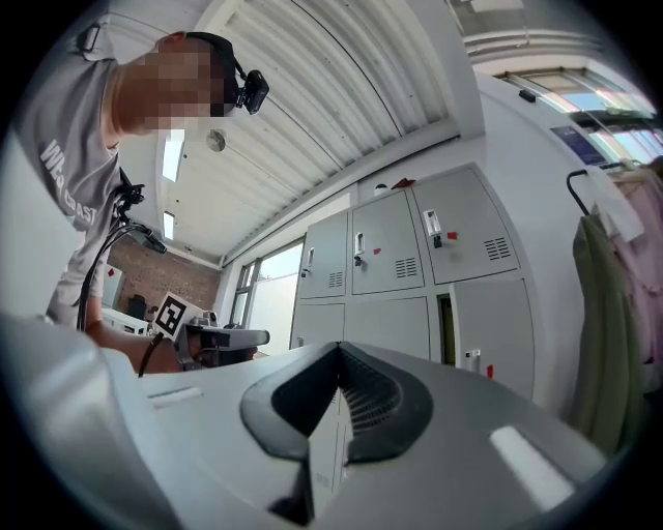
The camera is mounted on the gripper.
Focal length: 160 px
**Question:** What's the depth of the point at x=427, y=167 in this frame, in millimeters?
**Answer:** approximately 1045mm

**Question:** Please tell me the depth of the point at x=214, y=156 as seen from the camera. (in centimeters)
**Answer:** approximately 143.8cm

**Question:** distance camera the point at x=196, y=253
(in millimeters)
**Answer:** approximately 4240mm

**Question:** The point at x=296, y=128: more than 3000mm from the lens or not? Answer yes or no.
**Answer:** no

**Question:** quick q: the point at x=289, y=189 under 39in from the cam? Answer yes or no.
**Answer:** no

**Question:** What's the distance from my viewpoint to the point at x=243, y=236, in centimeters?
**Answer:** approximately 336.4cm

